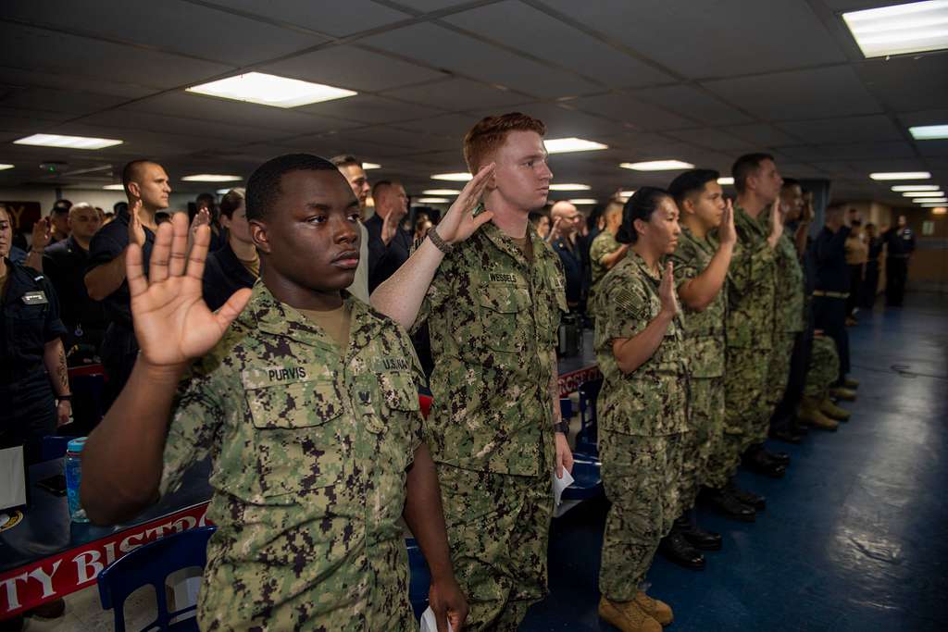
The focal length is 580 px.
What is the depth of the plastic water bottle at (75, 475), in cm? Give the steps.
Opposite edges: (75, 438), (76, 522)
Actual span ≈ 23.8 cm
Apparent span = √((76 - 75)² + (522 - 438)²) = 84 px
Distance = focal length × actual span / apparent span = 580 × 23.8 / 84 = 164.3 cm
